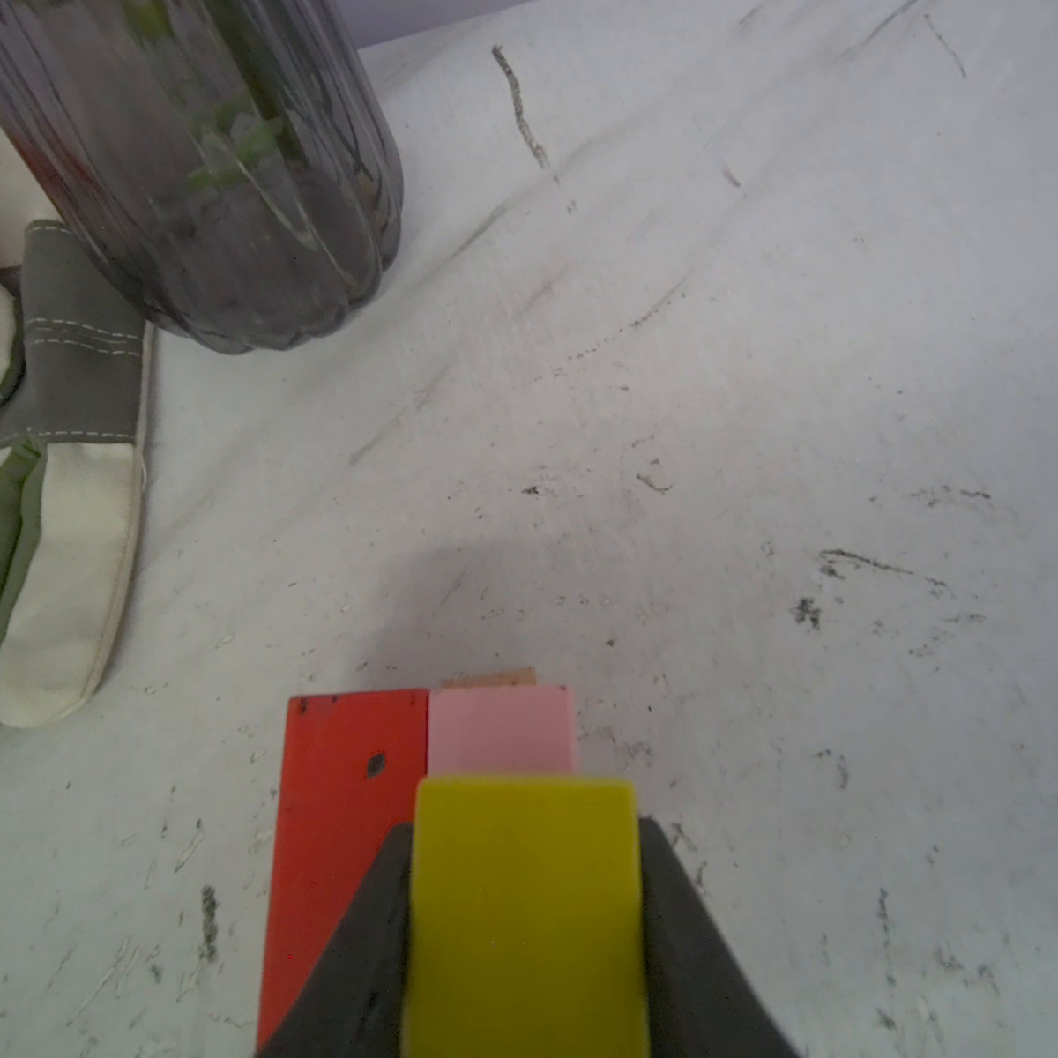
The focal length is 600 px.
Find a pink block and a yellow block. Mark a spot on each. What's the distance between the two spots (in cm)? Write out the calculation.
Pink block: pixel (495, 729), depth: about 11.7 cm
Yellow block: pixel (525, 979), depth: about 7.1 cm
Offset in the image plane: about 1.3 cm
Depth offset = 11.7 - 7.1 = 4.6 cm
Distance = sqrt(offset in the image plane^2 + depth offset^2) = sqrt(1.3^2 + 4.6^2) = 4.8 cm
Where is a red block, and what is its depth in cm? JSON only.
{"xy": [354, 747], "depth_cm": 11.8}
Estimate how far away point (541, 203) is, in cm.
22.4
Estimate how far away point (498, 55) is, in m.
0.255
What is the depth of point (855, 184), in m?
0.218
